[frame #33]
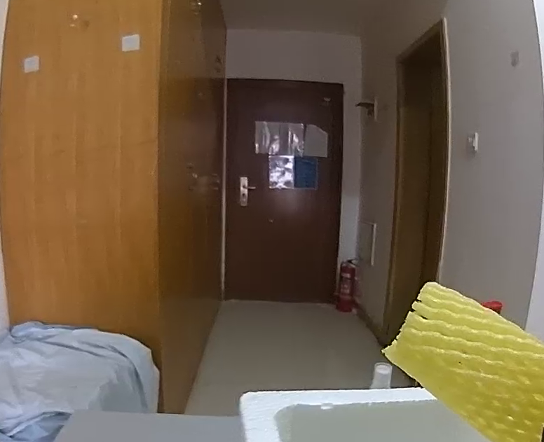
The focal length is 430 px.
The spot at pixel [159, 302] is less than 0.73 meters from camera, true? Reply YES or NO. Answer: NO.
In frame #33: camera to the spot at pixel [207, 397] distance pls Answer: 2.00 meters.
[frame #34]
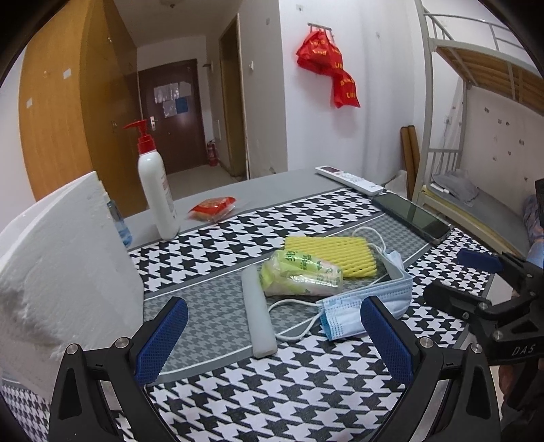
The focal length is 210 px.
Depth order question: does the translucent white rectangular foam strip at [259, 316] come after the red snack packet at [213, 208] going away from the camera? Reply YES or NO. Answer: NO.
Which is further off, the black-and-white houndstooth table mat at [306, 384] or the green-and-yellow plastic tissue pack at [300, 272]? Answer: The green-and-yellow plastic tissue pack.
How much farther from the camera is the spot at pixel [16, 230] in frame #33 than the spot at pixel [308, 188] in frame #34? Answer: 0.86 meters.
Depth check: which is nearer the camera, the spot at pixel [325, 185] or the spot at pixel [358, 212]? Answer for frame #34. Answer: The spot at pixel [358, 212].
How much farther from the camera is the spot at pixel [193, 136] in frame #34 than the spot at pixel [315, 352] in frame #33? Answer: 0.52 meters.
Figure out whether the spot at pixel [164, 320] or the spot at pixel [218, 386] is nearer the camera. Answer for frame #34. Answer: The spot at pixel [164, 320].
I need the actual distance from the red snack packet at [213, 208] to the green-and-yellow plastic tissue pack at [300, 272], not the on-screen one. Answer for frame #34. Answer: 0.22 meters.
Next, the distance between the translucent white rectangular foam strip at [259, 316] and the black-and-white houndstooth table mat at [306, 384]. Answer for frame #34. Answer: 0.08 meters.
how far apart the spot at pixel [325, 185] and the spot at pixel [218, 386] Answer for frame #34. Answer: 0.45 meters.
